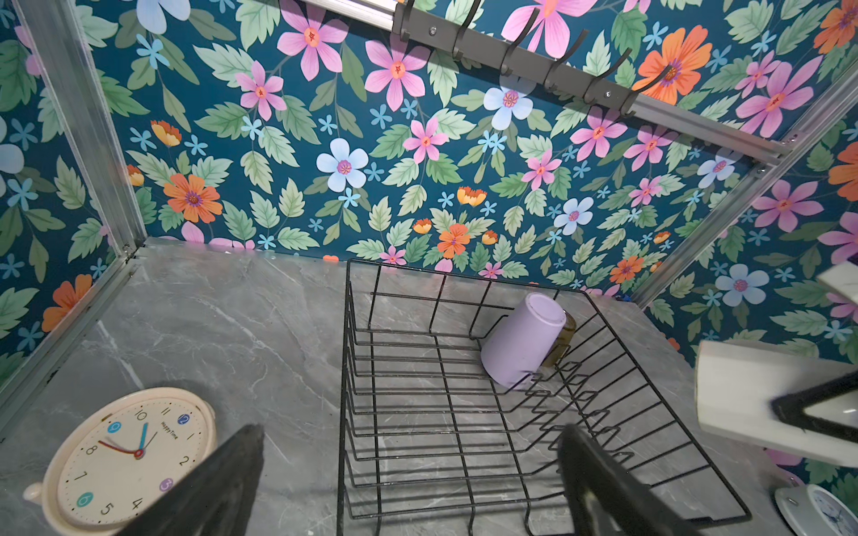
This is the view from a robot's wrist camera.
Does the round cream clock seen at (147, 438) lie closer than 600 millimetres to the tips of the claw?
yes

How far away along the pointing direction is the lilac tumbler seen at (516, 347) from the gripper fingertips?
11.0 inches

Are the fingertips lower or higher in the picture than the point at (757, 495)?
higher

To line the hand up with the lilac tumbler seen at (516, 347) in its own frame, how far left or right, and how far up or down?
right 6.2 inches / down 7.8 inches

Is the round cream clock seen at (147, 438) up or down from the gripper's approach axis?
down

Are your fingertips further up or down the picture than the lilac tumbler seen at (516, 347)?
down

